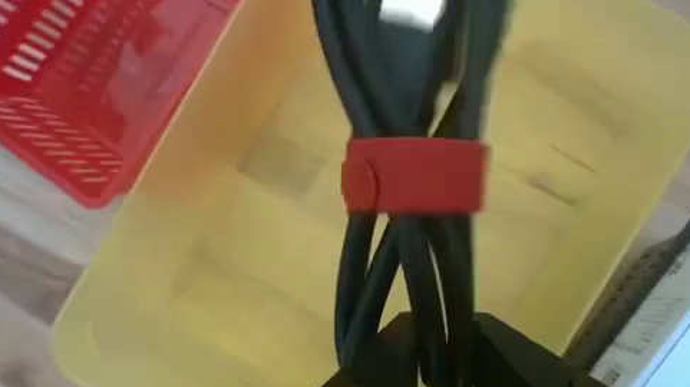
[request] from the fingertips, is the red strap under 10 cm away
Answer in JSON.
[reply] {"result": true}
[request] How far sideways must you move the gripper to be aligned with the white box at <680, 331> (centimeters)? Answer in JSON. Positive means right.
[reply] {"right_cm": 8.2}
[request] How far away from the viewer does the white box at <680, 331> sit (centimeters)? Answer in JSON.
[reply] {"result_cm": 15.3}
